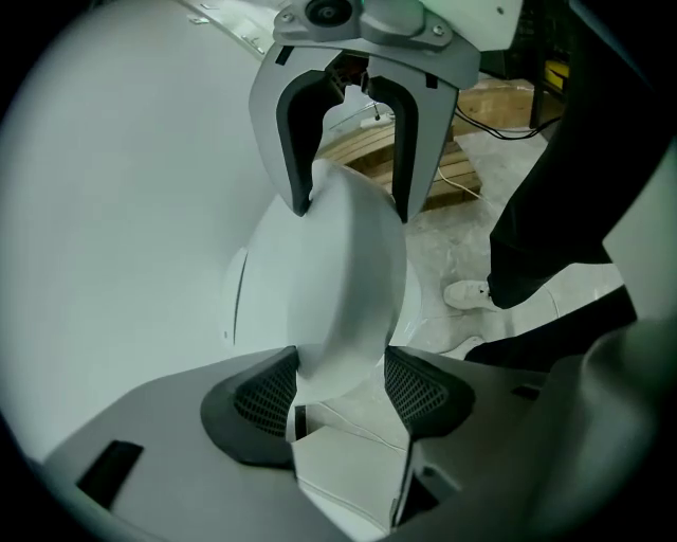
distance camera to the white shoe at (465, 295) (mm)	531
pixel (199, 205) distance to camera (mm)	492
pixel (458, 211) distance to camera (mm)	648
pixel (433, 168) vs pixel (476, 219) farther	pixel (476, 219)
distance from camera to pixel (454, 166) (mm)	613
